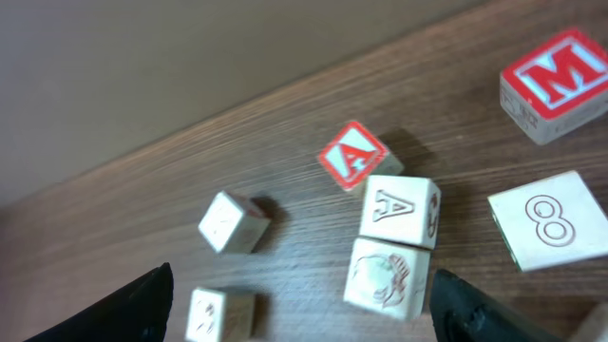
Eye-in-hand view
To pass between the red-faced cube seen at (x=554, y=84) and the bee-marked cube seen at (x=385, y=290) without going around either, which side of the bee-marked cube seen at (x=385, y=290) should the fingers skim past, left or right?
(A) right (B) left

(A) right

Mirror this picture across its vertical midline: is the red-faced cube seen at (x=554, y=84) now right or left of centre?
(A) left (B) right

(A) left

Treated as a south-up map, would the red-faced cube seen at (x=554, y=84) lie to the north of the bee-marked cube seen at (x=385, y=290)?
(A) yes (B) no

(B) no

